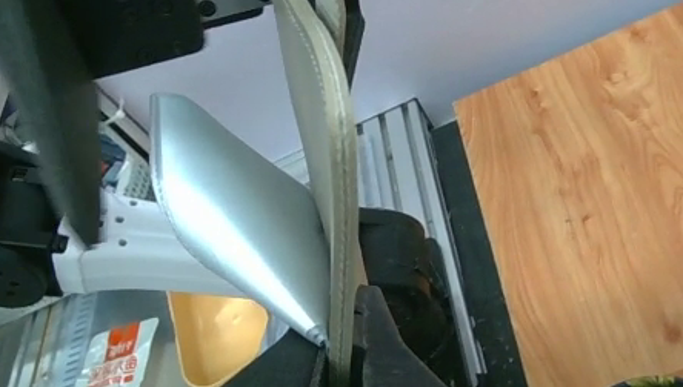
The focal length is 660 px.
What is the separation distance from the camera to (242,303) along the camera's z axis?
2.294 ft

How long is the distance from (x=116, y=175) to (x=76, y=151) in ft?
2.198

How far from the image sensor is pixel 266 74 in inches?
29.14

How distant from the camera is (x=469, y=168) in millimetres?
676

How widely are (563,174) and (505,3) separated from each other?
0.668ft

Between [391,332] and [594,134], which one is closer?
[391,332]

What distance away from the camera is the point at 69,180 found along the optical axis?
0.159 m

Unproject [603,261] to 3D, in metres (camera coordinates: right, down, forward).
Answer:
(0.218, 0.057, 0.535)

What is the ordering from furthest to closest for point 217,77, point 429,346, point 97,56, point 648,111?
1. point 217,77
2. point 648,111
3. point 429,346
4. point 97,56

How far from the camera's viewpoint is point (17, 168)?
0.464 meters

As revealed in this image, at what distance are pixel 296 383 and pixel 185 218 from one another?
0.051m

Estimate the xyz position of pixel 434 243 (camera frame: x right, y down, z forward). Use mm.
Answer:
(90, 48, 630)

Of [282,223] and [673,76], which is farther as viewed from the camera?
[673,76]

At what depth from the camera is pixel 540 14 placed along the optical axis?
27.67 inches

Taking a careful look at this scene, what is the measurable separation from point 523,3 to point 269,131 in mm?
322

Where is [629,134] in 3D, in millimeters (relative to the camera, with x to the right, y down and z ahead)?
(267, -55, 598)

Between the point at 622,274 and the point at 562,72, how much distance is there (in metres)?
0.255

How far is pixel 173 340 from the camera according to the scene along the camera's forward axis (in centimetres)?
72.9

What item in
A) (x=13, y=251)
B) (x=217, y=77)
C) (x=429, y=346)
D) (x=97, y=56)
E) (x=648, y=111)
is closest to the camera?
(x=97, y=56)

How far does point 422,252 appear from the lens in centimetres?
49.4

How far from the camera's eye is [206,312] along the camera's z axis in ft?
2.353

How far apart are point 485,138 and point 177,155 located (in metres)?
0.585

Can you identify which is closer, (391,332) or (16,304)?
(391,332)
